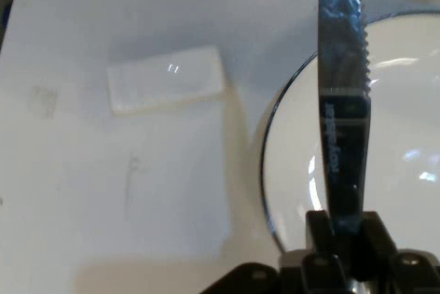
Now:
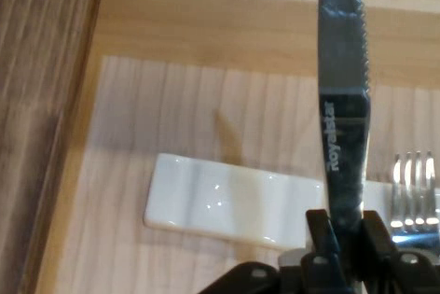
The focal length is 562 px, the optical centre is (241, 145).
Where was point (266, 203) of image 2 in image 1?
out of view
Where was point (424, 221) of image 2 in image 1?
out of view
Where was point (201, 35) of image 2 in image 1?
out of view
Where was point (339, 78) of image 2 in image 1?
moved
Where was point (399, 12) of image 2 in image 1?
out of view
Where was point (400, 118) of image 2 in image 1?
out of view
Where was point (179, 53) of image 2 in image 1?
out of view
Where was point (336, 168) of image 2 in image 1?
moved
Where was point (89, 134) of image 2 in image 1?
out of view
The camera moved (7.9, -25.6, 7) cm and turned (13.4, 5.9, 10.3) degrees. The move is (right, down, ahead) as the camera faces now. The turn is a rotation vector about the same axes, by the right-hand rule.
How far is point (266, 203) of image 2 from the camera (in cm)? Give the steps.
Same point in image 1: out of view, so can't triangulate
Depth by eye: about 34.1 cm
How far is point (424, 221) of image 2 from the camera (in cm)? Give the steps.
Same point in image 1: out of view, so can't triangulate
Depth by eye: about 32.8 cm
